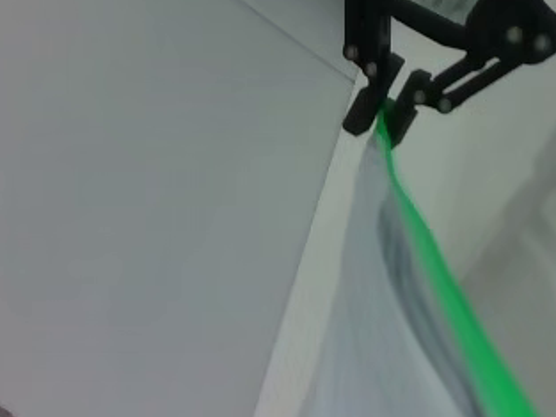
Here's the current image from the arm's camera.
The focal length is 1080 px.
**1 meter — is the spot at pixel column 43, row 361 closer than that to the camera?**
Yes.

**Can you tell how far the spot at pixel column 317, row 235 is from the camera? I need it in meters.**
About 0.670 meters from the camera.

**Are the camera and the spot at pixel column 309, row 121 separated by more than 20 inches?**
Yes.

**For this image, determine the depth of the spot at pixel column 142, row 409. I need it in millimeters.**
Looks like 559 millimeters.

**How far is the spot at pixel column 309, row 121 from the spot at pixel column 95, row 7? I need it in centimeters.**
Estimated: 16.7 centimeters.

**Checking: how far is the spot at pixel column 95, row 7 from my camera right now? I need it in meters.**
Roughly 0.684 meters from the viewpoint.

